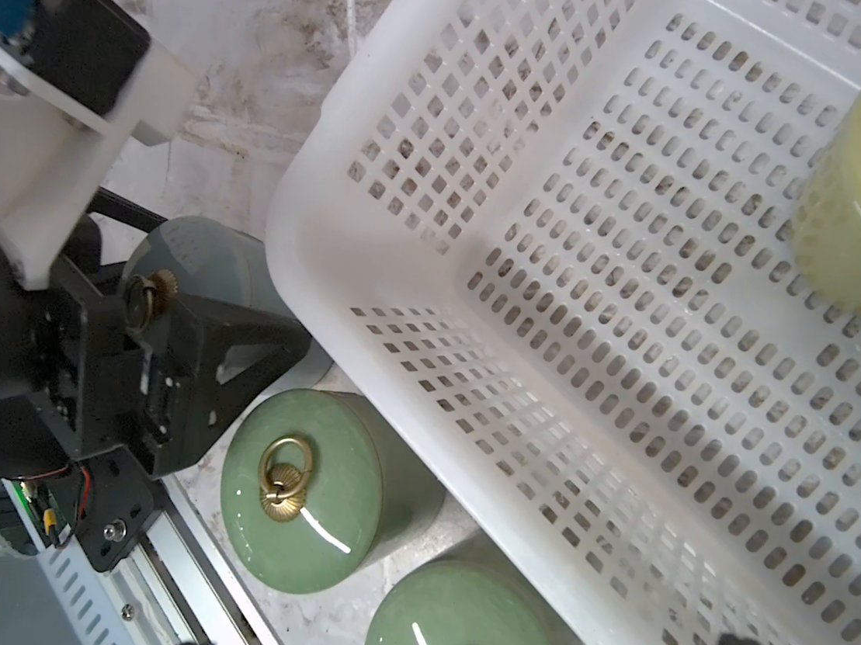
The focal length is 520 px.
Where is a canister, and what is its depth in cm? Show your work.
Pixel: (328, 487)
Endpoints: (262, 402), (366, 561)
Span in pixels = sqrt((366 - 262)**2 + (561 - 402)**2) = 190 px
True span ~ 7.6 cm
Depth = focal length * true span / span in pixels = 520 * 7.6 / 190 = 20.8 cm
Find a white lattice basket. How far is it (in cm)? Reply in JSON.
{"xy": [721, 455], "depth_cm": 24.3}
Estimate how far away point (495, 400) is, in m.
0.225
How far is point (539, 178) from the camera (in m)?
0.284
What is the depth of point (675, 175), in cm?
26.3
